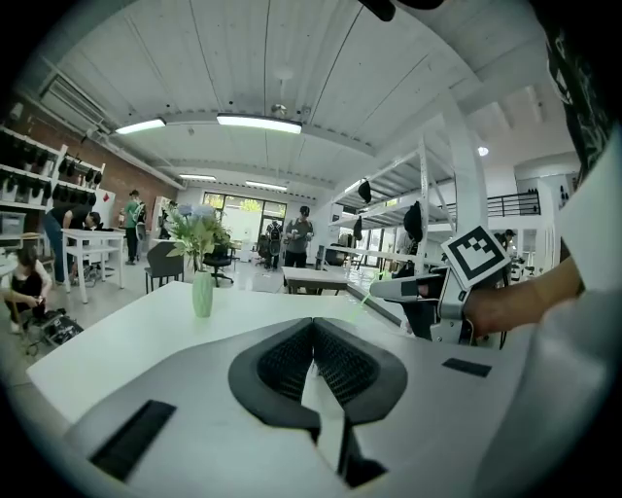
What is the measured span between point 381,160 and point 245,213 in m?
5.431

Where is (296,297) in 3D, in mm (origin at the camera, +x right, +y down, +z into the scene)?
(-102, 299, 852)

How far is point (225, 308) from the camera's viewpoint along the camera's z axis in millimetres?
542

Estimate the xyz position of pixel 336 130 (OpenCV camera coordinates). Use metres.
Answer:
(0.496, -2.542, 2.687)

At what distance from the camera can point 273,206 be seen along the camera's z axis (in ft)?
20.072

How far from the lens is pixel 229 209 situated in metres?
5.723

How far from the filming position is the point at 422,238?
110.1cm

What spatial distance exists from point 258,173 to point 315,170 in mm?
2098

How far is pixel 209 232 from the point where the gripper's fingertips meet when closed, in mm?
469

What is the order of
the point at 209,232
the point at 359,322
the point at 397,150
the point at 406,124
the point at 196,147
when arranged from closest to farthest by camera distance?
the point at 209,232, the point at 359,322, the point at 406,124, the point at 397,150, the point at 196,147

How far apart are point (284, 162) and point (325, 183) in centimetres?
183.7

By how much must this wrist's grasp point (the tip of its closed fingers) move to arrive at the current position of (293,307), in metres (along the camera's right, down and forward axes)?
(-0.107, 0.248, 0.587)

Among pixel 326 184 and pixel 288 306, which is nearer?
pixel 288 306

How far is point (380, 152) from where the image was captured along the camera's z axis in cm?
289.7

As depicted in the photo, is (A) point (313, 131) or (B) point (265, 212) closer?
(A) point (313, 131)

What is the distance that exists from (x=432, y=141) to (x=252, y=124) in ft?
11.436

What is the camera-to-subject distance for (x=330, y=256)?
3.998 meters

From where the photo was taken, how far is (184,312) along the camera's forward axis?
413 mm

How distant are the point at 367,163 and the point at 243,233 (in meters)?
5.392

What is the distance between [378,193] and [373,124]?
1.471 m

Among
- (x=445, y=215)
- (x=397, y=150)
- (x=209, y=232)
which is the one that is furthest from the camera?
(x=397, y=150)

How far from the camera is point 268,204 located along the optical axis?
6.071m

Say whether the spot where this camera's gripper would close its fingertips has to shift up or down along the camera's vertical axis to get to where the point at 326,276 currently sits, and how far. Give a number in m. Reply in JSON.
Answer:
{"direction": "down", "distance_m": 0.367}

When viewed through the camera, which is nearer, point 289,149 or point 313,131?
point 313,131

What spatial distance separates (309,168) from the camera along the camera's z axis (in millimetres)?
4726

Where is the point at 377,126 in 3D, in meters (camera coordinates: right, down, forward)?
(1.286, -2.442, 2.341)

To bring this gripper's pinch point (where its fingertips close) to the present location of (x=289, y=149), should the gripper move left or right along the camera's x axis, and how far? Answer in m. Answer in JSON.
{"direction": "left", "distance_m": 0.702}
